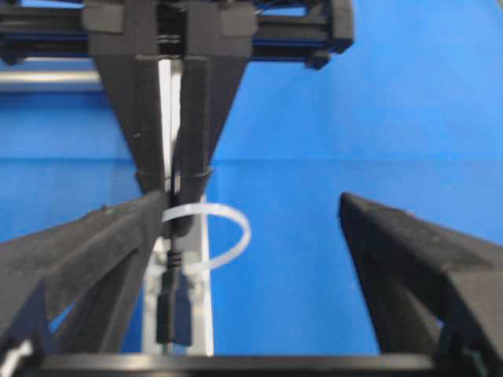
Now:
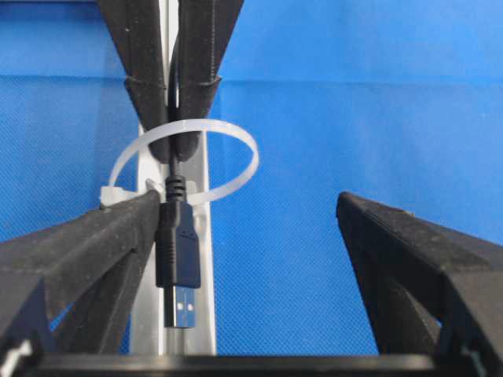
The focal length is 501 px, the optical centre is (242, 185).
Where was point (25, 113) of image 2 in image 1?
[45, 189]
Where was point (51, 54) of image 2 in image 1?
[69, 138]
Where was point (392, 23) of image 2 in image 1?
[367, 108]
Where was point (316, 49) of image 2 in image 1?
[300, 131]
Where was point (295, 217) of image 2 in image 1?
[281, 279]
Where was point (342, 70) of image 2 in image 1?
[323, 149]
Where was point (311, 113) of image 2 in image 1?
[296, 187]
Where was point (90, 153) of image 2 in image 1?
hidden
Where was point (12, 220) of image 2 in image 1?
hidden
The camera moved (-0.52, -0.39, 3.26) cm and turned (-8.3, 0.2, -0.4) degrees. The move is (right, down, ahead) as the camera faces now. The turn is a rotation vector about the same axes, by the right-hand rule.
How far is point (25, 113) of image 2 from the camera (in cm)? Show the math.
In image 1: (45, 189)
Lens distortion: small
With the camera's turn undone = (45, 189) rotated by (8.3, -0.2, 0.4) degrees = (41, 115)
Disparity in x = 41 − 25 = 16 px
Pixels from centre = 41 − 242 = -201 px
Depth = (focal length × move right − pixels from centre × move ahead) / disparity = (501 × (-0.52) − (-201) × 3.26) / 16 = (-260.52 − (-655.26)) / 16 = 394.74 / 16 = 24.7 cm
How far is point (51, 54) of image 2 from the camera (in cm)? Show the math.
In image 1: (69, 138)
Lens distortion: small
With the camera's turn undone = (69, 138) rotated by (8.3, -0.2, 0.4) degrees = (63, 62)
Disparity in x = 63 − 51 = 12 px
Pixels from centre = 63 − 242 = -179 px
Depth = (focal length × move right − pixels from centre × move ahead) / disparity = (501 × (-0.52) − (-179) × 3.26) / 12 = (-260.52 − (-583.54)) / 12 = 323.02 / 12 = 26.9 cm
